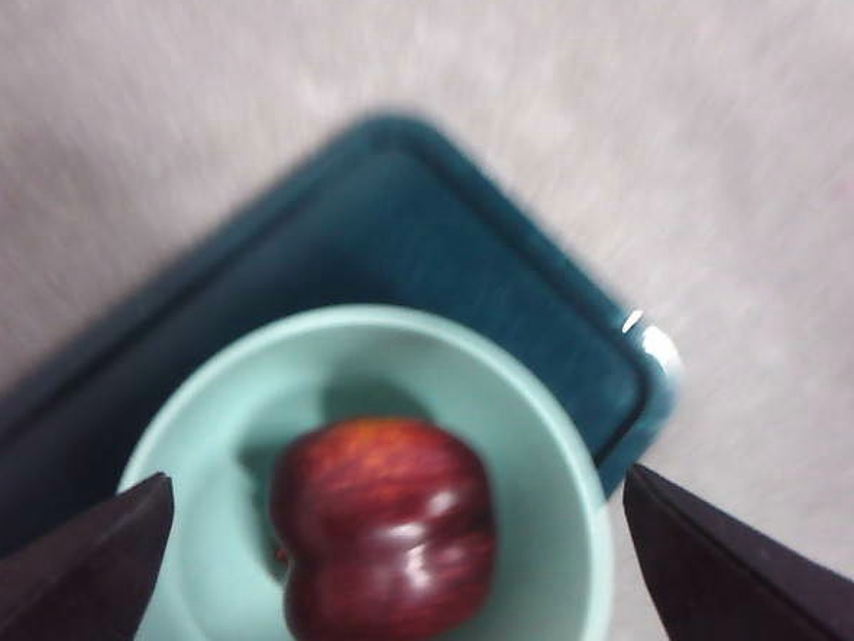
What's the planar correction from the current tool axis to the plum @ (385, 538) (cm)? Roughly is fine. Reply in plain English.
Needs 1 centimeter left and 4 centimeters down to point at the plum @ (385, 538).

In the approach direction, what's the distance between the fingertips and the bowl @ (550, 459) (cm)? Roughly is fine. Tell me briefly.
6 centimeters more.

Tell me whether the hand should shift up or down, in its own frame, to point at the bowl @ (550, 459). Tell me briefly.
It's down in the gripper's frame.

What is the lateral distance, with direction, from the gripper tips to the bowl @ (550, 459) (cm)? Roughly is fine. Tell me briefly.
Maybe 4 centimeters right.

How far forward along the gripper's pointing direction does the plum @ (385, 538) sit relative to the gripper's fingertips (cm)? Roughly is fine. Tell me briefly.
The plum @ (385, 538) is 4 centimeters ahead.

